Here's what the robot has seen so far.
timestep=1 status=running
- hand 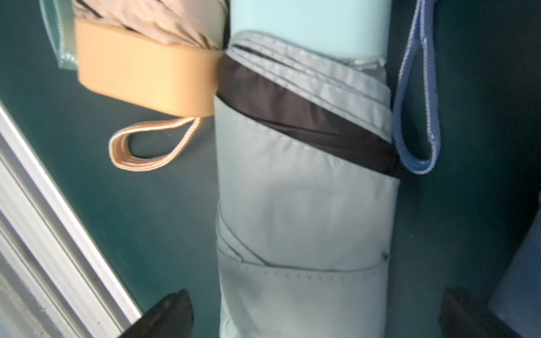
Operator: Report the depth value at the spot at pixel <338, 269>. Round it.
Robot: In camera coordinates, the spot at pixel <338, 269> has a depth of 9 centimetres.
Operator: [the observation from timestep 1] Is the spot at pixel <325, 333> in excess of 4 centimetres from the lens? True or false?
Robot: True
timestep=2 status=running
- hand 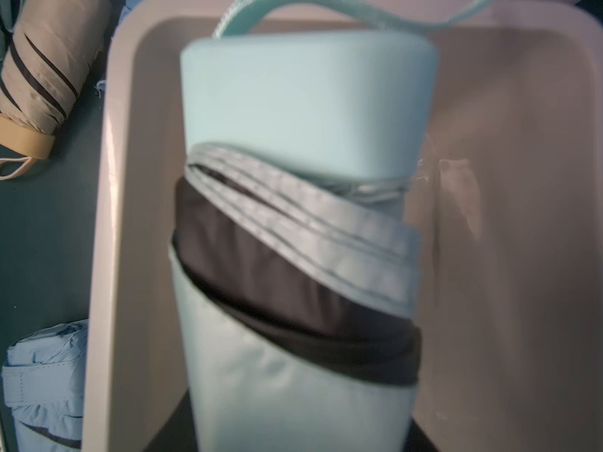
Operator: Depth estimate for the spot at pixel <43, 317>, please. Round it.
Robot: Measured from the camera, the spot at pixel <43, 317> is 23 centimetres away.
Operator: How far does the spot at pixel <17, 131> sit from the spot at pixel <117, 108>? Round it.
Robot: The estimated distance from the spot at pixel <17, 131> to the spot at pixel <117, 108> is 21 centimetres.
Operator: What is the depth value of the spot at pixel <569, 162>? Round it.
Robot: The distance between the lens and the spot at pixel <569, 162> is 13 centimetres.
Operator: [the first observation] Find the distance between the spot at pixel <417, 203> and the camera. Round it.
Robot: The spot at pixel <417, 203> has a depth from the camera of 11 centimetres.
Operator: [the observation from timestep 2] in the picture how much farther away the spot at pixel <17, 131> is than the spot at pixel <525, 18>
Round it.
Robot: Relative to the spot at pixel <525, 18>, the spot at pixel <17, 131> is further back by 9 centimetres.
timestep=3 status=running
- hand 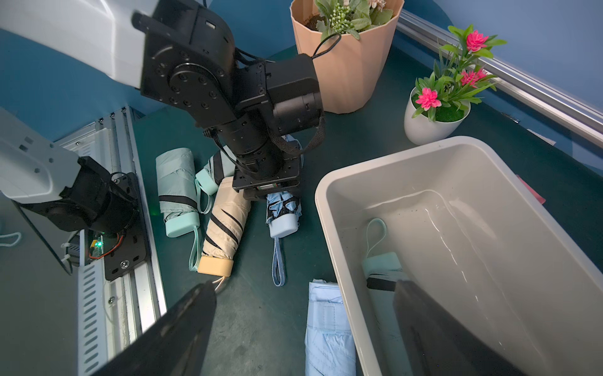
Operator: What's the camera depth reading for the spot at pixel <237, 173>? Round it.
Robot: From the lens, the spot at pixel <237, 173> is about 31 centimetres away.
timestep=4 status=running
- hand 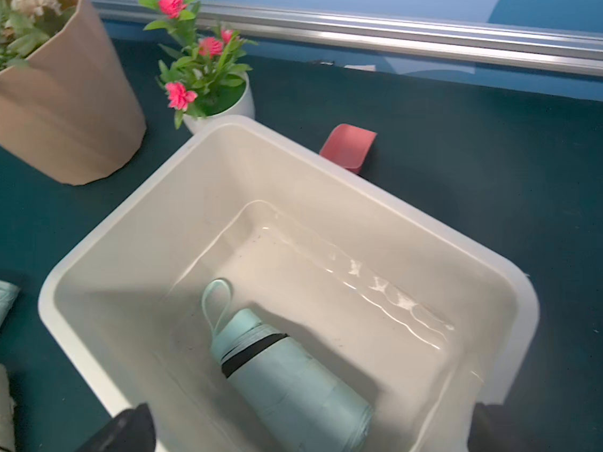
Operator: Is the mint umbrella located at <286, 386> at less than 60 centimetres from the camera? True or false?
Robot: True
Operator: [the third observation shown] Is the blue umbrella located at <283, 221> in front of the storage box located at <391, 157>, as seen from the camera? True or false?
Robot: False
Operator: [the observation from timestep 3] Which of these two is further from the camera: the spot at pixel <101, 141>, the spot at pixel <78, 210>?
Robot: As for the spot at pixel <101, 141> and the spot at pixel <78, 210>, the farther away is the spot at pixel <101, 141>.
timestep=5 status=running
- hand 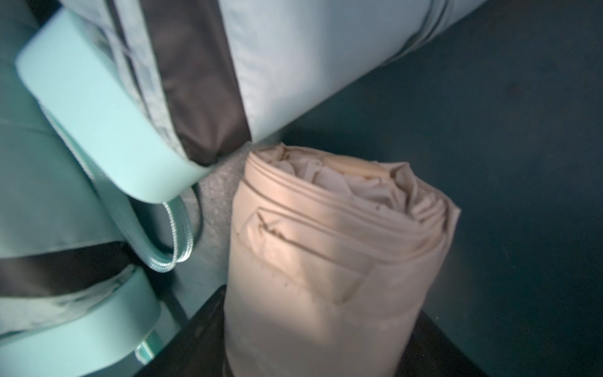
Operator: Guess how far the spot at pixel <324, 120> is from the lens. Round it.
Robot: The spot at pixel <324, 120> is at a depth of 8 centimetres.
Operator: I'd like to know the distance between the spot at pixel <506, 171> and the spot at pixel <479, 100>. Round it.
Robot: The estimated distance from the spot at pixel <479, 100> to the spot at pixel <506, 171> is 3 centimetres.
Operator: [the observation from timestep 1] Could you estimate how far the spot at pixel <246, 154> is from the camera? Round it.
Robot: The camera is separated from the spot at pixel <246, 154> by 8 centimetres.
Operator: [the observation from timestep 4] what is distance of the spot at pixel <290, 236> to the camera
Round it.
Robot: The spot at pixel <290, 236> has a depth from the camera of 42 centimetres.
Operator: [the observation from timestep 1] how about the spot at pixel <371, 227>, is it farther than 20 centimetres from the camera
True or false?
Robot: False
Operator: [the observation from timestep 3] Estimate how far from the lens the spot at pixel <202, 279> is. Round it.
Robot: Measured from the camera, the spot at pixel <202, 279> is 35 centimetres away.
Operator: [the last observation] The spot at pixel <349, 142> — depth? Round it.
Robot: The camera is separated from the spot at pixel <349, 142> by 8 centimetres.
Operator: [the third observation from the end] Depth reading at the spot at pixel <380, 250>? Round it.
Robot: From the lens, the spot at pixel <380, 250> is about 34 centimetres away.
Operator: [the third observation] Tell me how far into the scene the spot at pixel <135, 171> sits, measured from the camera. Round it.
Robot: The camera sees the spot at pixel <135, 171> at a depth of 47 centimetres.
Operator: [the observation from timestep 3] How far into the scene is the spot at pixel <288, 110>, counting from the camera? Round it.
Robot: The depth at the spot at pixel <288, 110> is 21 centimetres.
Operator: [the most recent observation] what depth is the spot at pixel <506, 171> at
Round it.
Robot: The z-distance from the camera to the spot at pixel <506, 171> is 9 centimetres.
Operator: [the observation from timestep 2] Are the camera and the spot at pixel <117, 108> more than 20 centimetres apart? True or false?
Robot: False
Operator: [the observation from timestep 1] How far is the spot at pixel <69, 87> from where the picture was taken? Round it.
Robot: The spot at pixel <69, 87> is at a depth of 14 centimetres.
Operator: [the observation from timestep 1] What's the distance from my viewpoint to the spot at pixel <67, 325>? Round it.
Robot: The spot at pixel <67, 325> has a depth from the camera of 19 centimetres.
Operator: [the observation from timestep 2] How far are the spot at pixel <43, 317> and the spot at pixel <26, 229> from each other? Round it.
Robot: Measured point to point, the spot at pixel <43, 317> and the spot at pixel <26, 229> are 8 centimetres apart.
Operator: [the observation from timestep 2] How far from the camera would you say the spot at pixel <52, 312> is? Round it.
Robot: Looking through the camera, the spot at pixel <52, 312> is about 23 centimetres away.
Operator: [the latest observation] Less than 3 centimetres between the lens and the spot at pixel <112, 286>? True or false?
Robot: False
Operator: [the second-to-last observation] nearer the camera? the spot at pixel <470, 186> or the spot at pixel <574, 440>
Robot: Looking at the spot at pixel <470, 186> and the spot at pixel <574, 440>, the camera sits closer to the spot at pixel <574, 440>.
